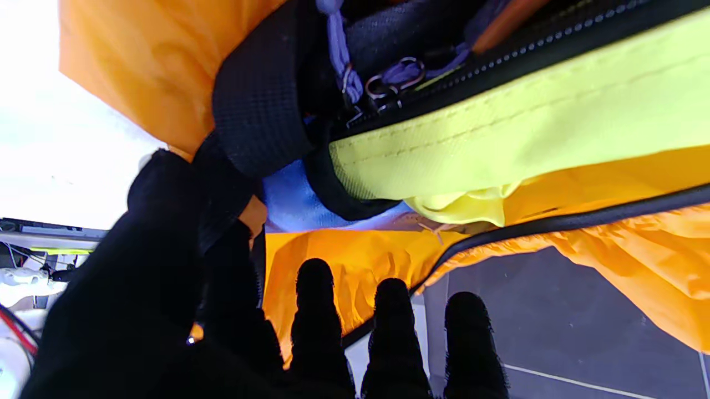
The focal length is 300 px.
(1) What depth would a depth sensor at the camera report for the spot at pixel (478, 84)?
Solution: 8.0 centimeters.
